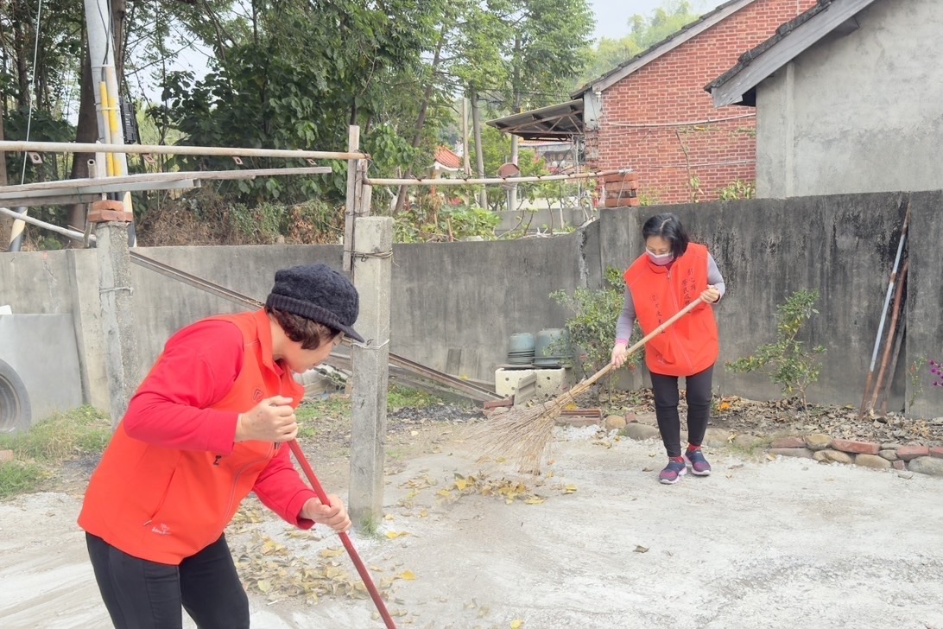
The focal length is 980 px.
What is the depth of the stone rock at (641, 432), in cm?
730.5
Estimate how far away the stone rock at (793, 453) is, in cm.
653.1
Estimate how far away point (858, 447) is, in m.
6.312
